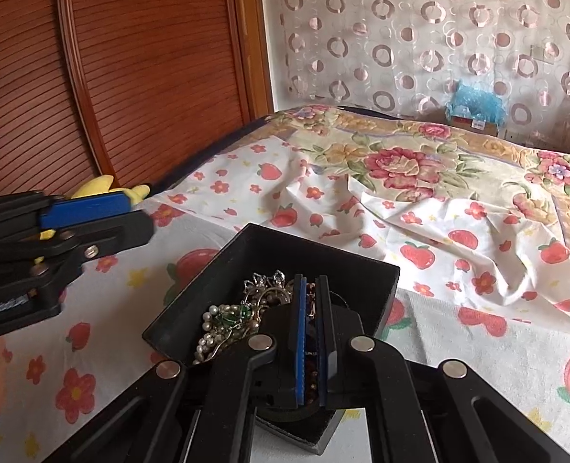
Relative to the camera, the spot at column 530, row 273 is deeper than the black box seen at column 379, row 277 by 26.1 cm.
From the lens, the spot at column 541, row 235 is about 49.9 cm away.
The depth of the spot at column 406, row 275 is 53.1 cm.
